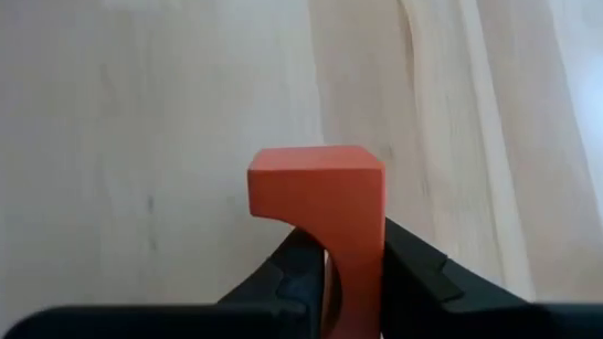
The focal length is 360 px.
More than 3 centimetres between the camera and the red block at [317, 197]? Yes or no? Yes
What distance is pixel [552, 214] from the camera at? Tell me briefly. Seen from the camera, pixel [552, 214] lies at a depth of 17.5 centimetres.
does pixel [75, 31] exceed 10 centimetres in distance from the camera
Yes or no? Yes
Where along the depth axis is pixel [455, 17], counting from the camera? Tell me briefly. From the viewpoint of this photo, pixel [455, 17] is 18.9 centimetres away.
